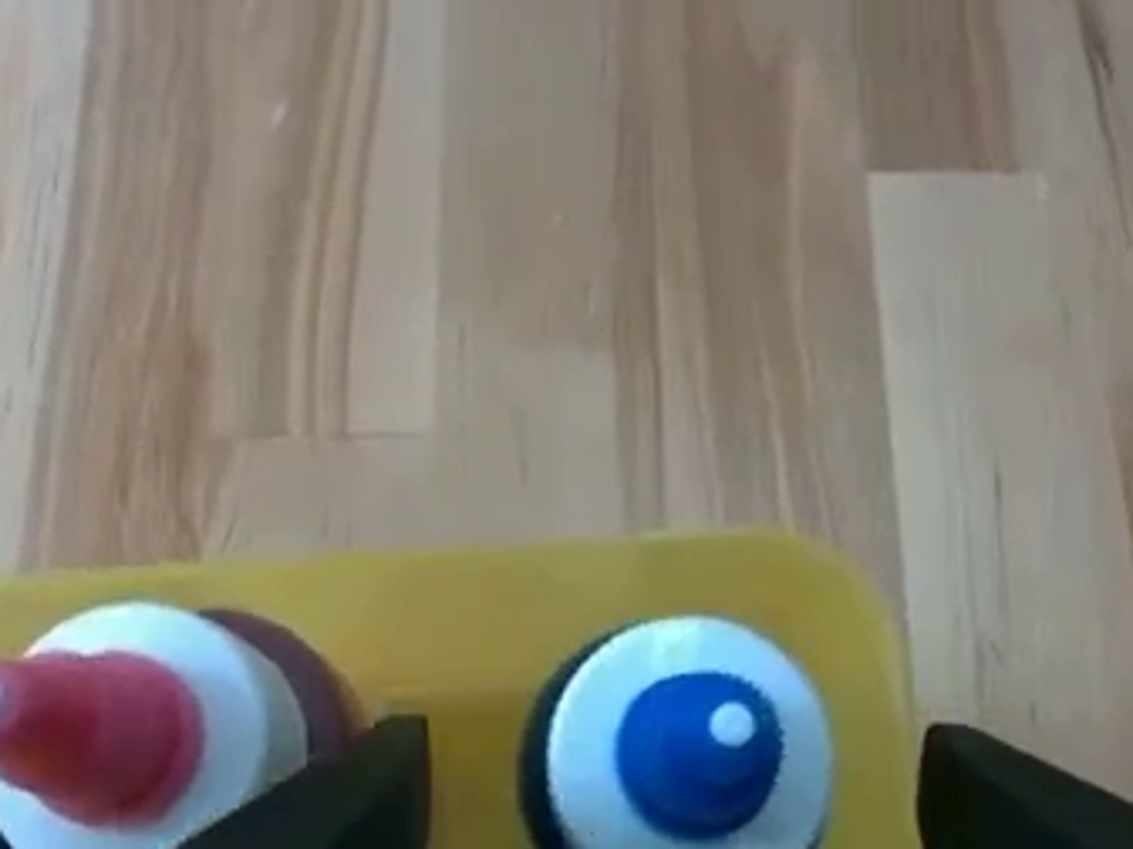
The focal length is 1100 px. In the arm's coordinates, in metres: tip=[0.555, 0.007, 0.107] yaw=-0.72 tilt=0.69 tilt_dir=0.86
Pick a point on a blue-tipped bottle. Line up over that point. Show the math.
Blue-tipped bottle: pixel (686, 766)
Spot straight below the gripper: (699, 781)
Offset right in the image ≈ -0.003 m
Offset up in the image ≈ -0.003 m
Image right, in the arm's axes = (cos(yaw), sin(yaw)) = (cos(-0.72), sin(-0.72)) = (0.752, -0.659)
Image up, in the arm's axes = (-sin(yaw), cos(yaw)) = (0.659, 0.752)
Move = offset right × image right + offset up × image up = -0.003 × (0.752, -0.659) + (-0.003) × (0.659, 0.752) = (-0.004, 0.000) m
New position = tip + move = (0.555, 0.007) + (-0.004, 0.000) = (0.551, 0.007) m
Distance to move = √((-0.004)² + 0.000²) = 0.004 m
Lined up before the move (within 0.02 m)? 0.004 < 0.02, so yes
